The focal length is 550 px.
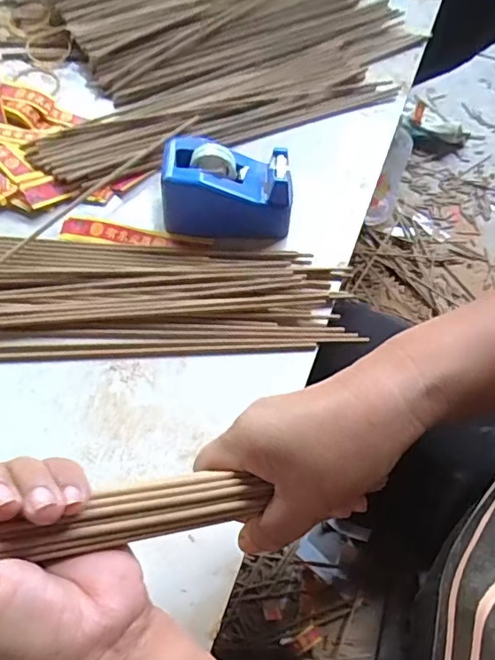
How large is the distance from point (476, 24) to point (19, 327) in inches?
28.83

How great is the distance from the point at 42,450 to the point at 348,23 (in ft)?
1.713

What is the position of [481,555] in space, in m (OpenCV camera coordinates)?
(0.093, 0.090, 0.205)

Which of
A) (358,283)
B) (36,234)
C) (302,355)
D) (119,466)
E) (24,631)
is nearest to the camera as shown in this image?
(24,631)

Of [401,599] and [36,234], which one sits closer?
[36,234]

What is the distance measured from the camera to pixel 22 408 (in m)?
0.365

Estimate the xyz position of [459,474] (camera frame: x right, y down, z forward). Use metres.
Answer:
(0.161, 0.111, 0.403)

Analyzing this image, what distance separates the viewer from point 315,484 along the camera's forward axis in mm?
235

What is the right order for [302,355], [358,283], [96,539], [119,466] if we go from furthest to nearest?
1. [358,283]
2. [302,355]
3. [119,466]
4. [96,539]

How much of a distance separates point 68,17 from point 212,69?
157mm

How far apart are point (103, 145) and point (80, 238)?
92mm

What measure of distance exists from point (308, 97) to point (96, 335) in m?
0.310

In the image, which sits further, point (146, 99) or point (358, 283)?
point (358, 283)

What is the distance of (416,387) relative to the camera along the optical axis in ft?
0.786

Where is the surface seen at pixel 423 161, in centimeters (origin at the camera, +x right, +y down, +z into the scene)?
(35.2, -32.5, 114.1)

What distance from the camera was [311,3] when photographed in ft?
2.035

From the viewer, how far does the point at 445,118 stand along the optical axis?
47.06 inches

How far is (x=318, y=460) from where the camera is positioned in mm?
233

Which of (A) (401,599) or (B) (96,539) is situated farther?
(A) (401,599)

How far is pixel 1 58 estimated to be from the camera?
57.1 centimetres

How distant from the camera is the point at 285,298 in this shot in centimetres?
41.7

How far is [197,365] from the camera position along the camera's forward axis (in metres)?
0.390

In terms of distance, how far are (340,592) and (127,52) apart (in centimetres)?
66.8
